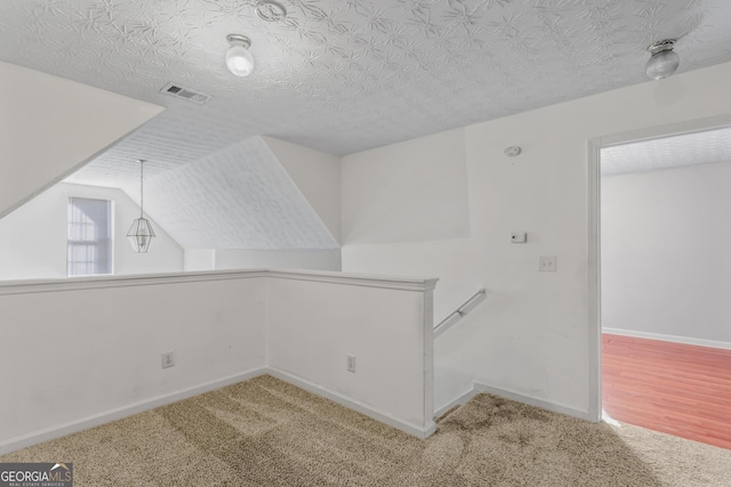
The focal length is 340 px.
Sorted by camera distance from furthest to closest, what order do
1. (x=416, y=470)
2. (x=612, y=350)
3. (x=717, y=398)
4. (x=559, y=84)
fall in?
(x=612, y=350), (x=717, y=398), (x=559, y=84), (x=416, y=470)

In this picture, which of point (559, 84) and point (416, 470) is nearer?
point (416, 470)

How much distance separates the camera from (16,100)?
2.02m

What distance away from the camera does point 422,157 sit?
3.41 meters

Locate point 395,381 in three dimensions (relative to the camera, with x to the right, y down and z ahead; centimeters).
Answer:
(20, 92, 226)

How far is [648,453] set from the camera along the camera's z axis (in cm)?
201

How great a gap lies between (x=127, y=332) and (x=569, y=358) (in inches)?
126

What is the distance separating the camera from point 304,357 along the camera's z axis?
287 centimetres

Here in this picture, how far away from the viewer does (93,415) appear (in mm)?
2230

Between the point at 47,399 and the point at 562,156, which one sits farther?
the point at 562,156

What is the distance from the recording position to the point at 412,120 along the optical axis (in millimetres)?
2922

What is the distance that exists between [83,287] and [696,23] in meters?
3.74

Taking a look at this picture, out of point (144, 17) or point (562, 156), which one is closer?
point (144, 17)

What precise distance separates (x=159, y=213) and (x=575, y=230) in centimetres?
641

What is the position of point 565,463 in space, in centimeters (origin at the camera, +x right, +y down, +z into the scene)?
(111, 123, 189)

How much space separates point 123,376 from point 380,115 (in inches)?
108

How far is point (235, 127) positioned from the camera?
10.2 ft

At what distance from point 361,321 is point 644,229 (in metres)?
4.49

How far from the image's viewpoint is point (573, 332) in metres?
2.50

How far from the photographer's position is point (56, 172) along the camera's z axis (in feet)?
7.15

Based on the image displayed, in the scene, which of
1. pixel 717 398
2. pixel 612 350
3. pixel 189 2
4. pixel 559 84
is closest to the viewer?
pixel 189 2

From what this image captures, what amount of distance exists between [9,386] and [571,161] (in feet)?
12.8

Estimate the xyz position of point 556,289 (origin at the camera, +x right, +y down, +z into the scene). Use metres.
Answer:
(1.45, 0.35, 2.57)
